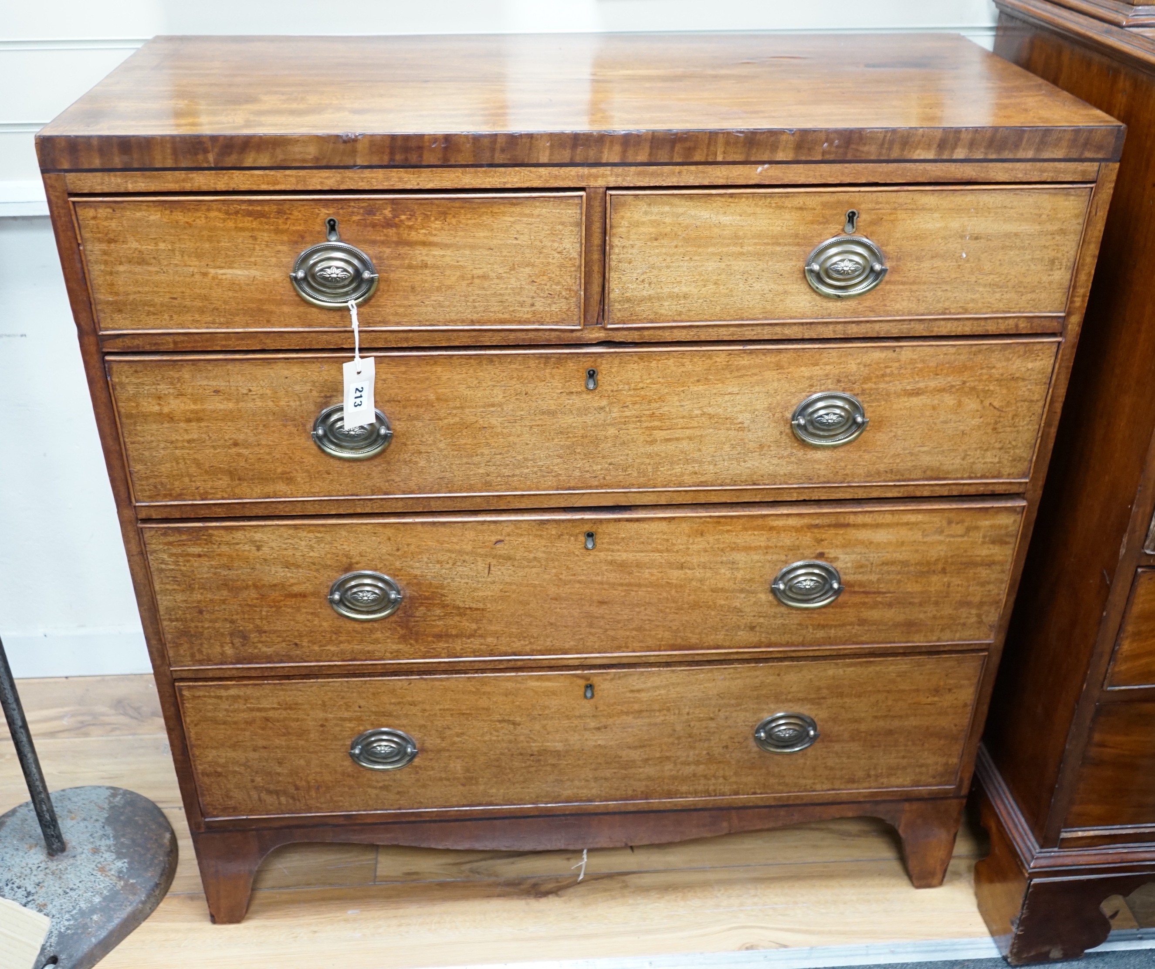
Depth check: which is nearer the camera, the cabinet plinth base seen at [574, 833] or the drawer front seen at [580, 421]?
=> Closer: the drawer front
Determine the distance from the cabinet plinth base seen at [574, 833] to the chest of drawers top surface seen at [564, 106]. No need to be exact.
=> Around 0.9 m.
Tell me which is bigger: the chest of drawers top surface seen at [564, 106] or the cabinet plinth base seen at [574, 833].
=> The bigger one is the chest of drawers top surface.
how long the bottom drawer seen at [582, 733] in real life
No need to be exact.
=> around 0.9 m
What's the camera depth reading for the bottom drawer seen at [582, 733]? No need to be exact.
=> 2.0 m.
